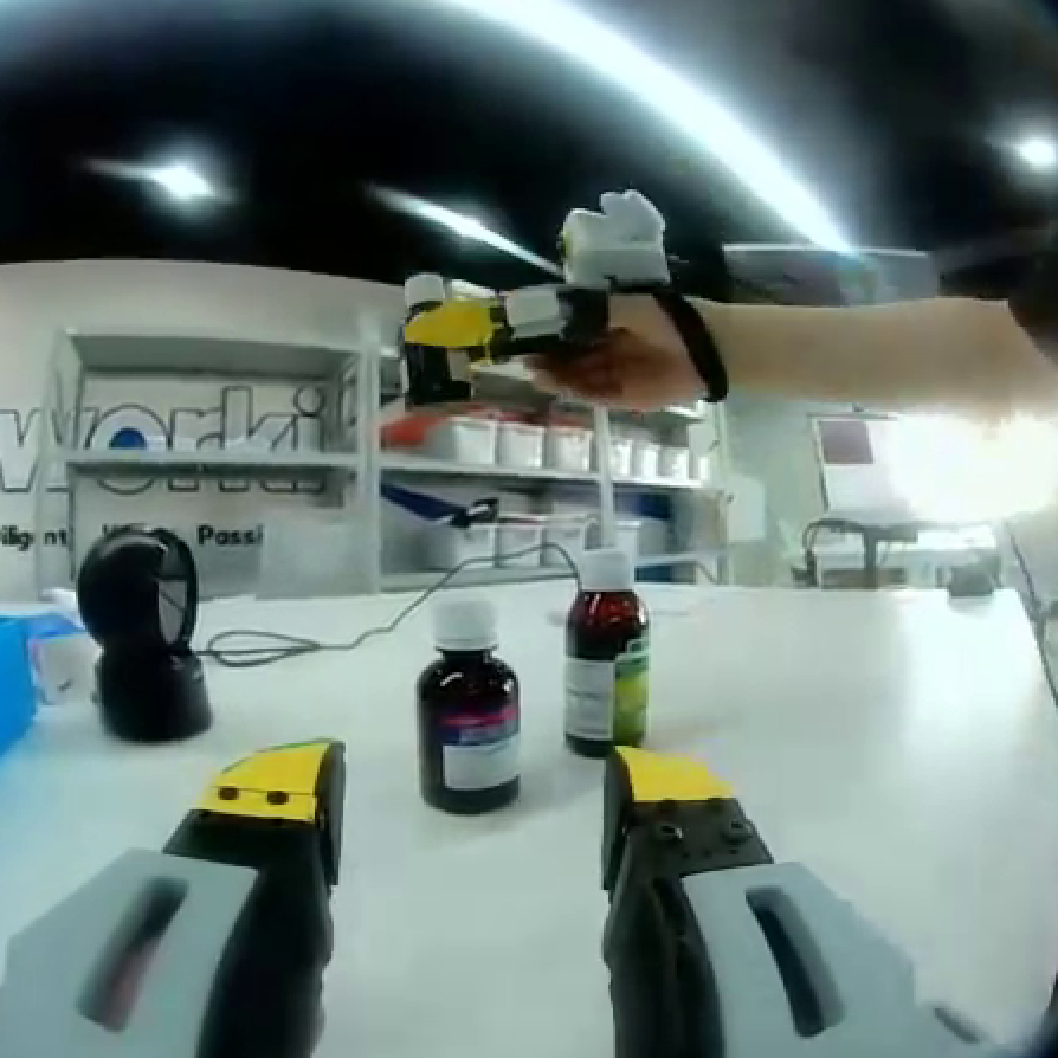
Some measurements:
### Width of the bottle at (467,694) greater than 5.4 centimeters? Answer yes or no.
no

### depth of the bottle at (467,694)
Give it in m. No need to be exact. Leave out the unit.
0.20

